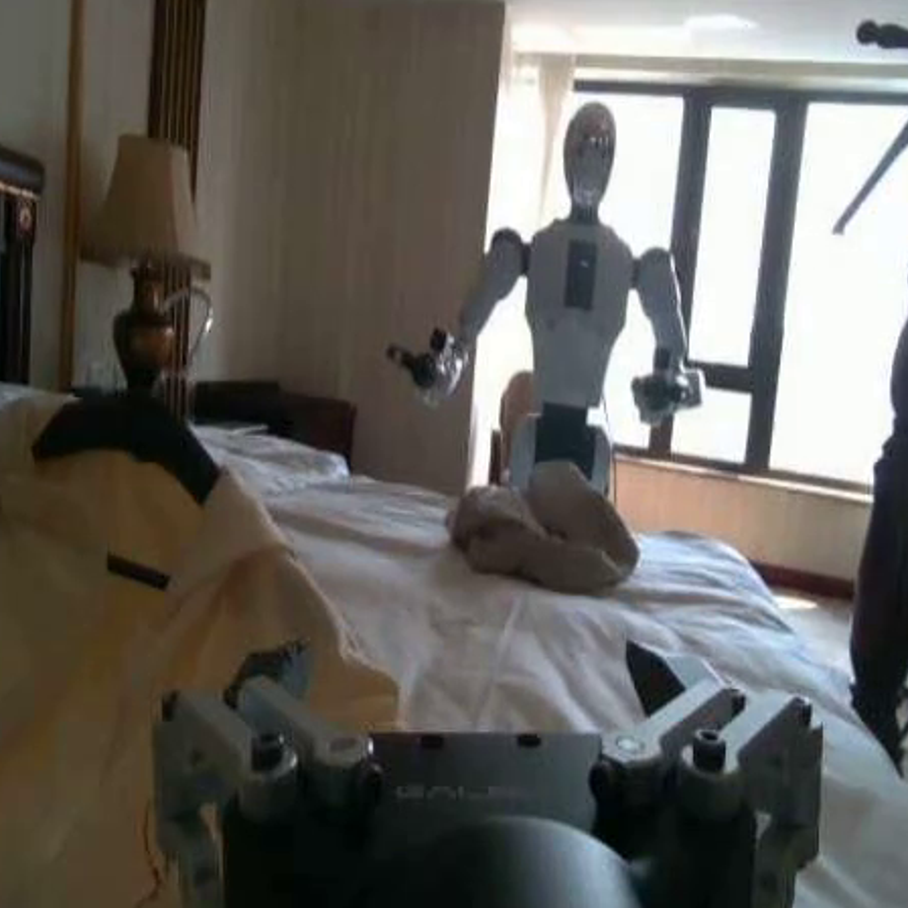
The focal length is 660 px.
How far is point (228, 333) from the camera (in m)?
3.29
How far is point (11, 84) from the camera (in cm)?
193.3
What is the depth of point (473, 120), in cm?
353.1
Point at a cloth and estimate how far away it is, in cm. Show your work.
Location: (556, 536)
Edge pixels: (470, 564), (615, 510)
Apparent size = sqrt((615 - 470)**2 + (564 - 510)**2) = 155 px
Real size ~ 29.3 cm
Depth = focal length * real size / apparent size = 660 * 29.3 / 155 = 124.8 cm
